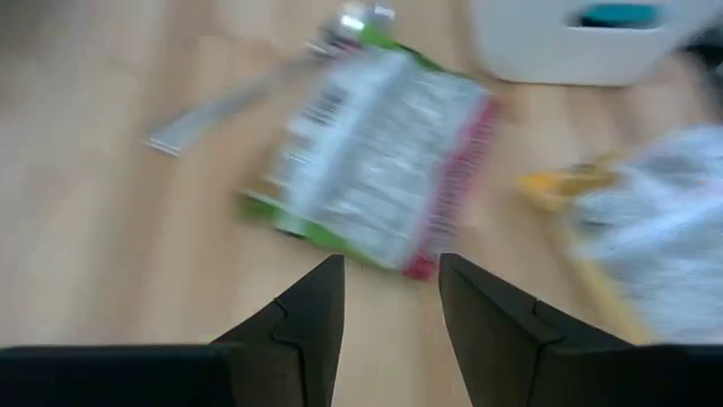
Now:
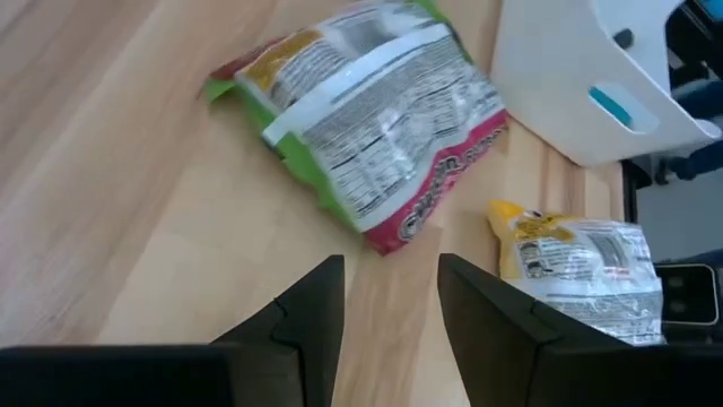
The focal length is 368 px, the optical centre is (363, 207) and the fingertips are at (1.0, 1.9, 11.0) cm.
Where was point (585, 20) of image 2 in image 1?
out of view
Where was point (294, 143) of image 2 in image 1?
[308, 224]
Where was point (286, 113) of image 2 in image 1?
[291, 205]
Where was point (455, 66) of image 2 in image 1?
[416, 84]
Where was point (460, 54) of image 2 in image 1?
[418, 70]
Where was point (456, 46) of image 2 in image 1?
[413, 64]
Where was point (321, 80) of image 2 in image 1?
[303, 168]
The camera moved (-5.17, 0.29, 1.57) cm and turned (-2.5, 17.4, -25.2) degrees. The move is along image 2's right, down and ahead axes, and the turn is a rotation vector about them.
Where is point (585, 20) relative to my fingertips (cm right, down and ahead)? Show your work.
In image 1: out of view, so can't triangulate
Estimated depth: about 19.8 cm
Right of the camera: about 12.1 cm
Down from the camera: about -10.2 cm
From the fingertips = (right, down, depth) - fingertips = (12.1, -10.2, 19.8) - (1.0, 1.9, 11.0) = (11.1, -12.1, 8.8) cm
Between the fingers? no
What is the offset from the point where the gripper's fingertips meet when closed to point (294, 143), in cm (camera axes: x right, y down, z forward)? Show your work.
In image 1: (308, 224)
Lens distortion: small
Corrected for the turn = (308, 224) rotated by (2.5, -17.4, 25.2) degrees = (189, 156)
Shift in x = 189 - 294 = -105 px
Pixels from centre = 189 - 363 = -174 px
Depth = (focal length * move right - pixels from centre * move ahead) / shift = (368 * (-5.17) - (-174) * 1.57) / (-105) = (-1902.56 - (-273.18)) / (-105) = -1629.38 / (-105) = 15.5 cm
Right of the camera = (x - centre x) * depth / focal length = (294 - 363) * 15.5 / 368 = -2.9 cm
Down from the camera = (y - centre y) * depth / focal length = (143 - 207) * 15.5 / 368 = -2.7 cm
From the fingertips = (right, down, depth) - fingertips = (-2.9, -2.7, 15.5) - (1.0, 1.9, 11.0) = (-3.9, -4.6, 4.5) cm
Between the fingers? no
